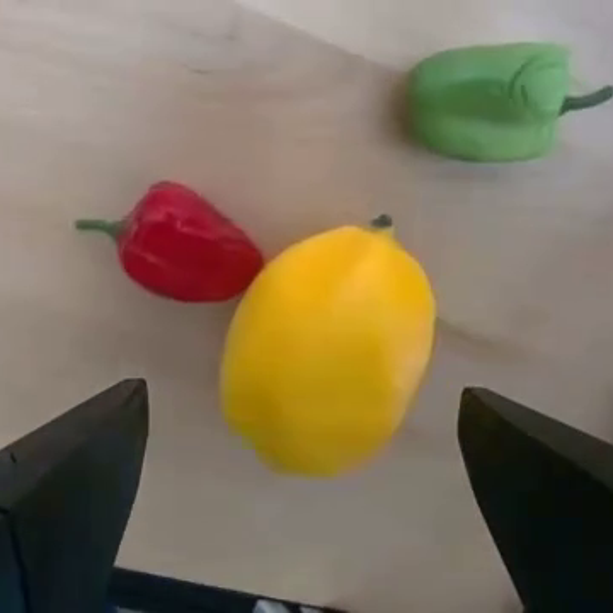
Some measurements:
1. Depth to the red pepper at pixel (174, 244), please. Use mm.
132
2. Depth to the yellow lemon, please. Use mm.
119
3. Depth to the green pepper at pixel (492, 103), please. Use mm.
123
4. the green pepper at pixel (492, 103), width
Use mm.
26
